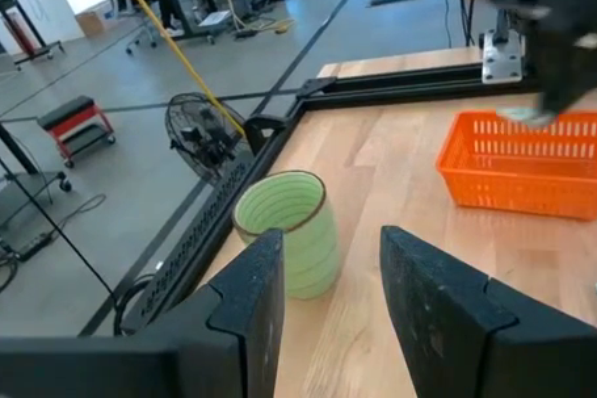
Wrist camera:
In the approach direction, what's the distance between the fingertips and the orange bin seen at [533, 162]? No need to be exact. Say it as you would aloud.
Three hundred forty-four millimetres
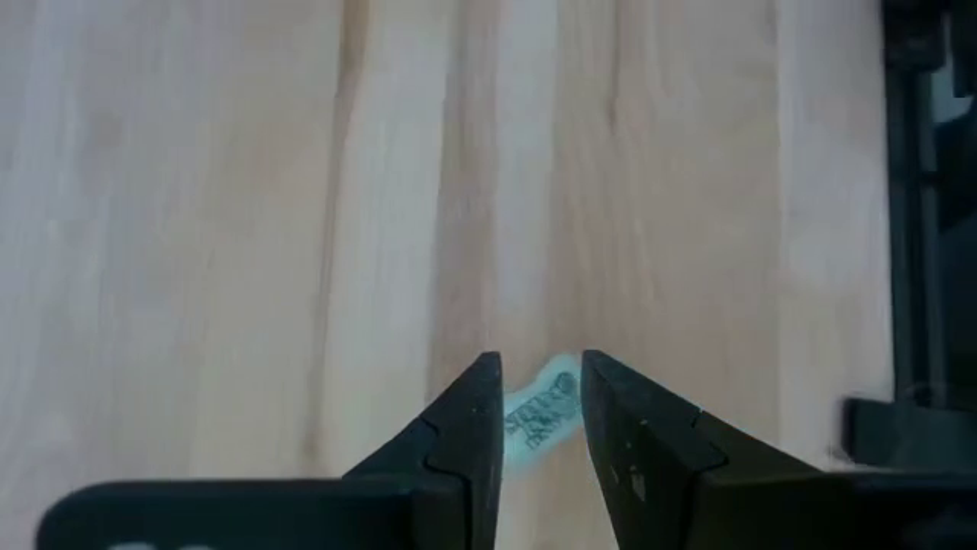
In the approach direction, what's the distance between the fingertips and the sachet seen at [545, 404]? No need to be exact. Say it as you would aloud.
Sixty-two millimetres
